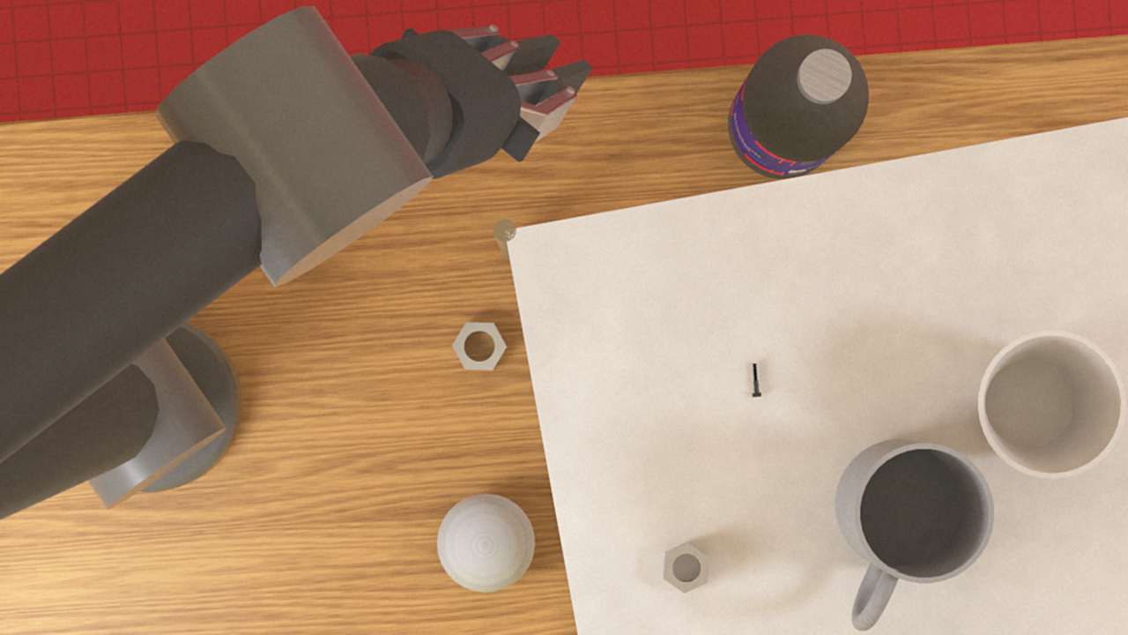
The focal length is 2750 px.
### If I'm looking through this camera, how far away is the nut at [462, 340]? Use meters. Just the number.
1.86

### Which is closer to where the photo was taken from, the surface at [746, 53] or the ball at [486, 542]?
ball at [486, 542]

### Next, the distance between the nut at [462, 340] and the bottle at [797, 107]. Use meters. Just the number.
0.33

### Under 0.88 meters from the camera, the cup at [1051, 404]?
No.

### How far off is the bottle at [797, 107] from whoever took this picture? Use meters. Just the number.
1.65

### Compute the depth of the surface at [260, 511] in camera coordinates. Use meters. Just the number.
1.88

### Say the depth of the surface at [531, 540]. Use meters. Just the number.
1.83

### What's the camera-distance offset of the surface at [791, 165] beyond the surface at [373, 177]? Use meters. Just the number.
0.50

